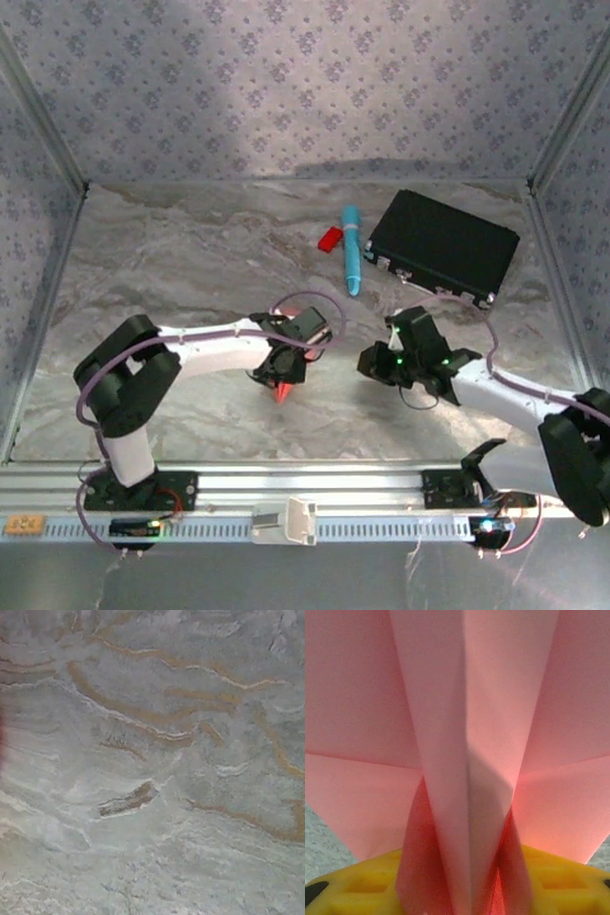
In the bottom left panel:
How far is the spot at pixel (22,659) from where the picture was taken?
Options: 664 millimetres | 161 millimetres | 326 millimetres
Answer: 161 millimetres
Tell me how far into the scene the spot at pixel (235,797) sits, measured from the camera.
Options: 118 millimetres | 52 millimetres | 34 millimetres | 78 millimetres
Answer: 118 millimetres
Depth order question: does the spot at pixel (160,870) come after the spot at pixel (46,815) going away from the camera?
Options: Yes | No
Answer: No
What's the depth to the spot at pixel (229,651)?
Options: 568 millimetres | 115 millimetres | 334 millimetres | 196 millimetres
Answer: 115 millimetres
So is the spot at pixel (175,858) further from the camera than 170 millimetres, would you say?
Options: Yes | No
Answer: No
